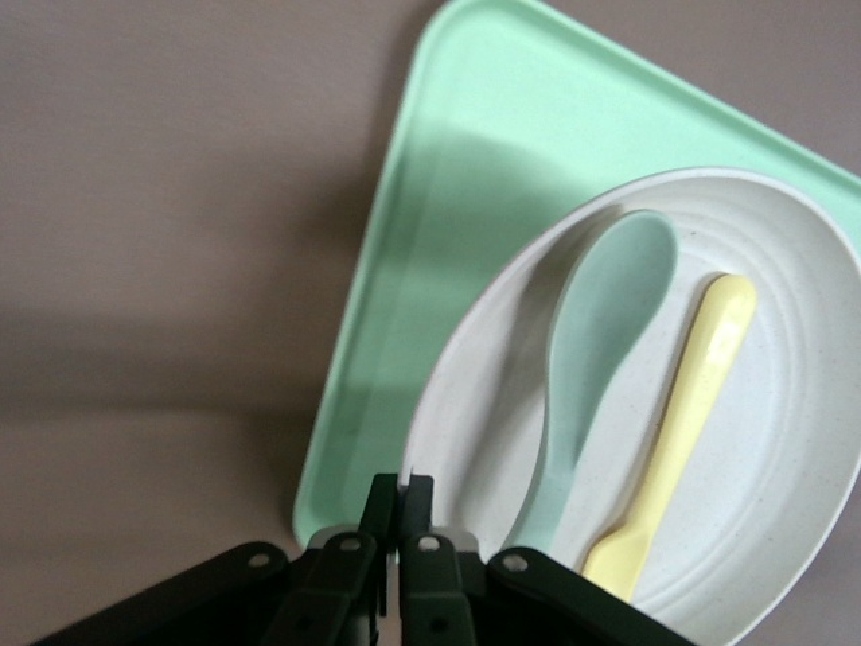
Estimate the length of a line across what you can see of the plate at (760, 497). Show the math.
Actual size ~ 14.8 cm
Edges: (599, 534), (744, 172)
Size in pixels = sqrt((744 - 599)**2 + (534 - 172)**2) = 390 px
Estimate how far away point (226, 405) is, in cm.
21.6
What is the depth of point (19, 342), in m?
0.18
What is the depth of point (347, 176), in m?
0.20
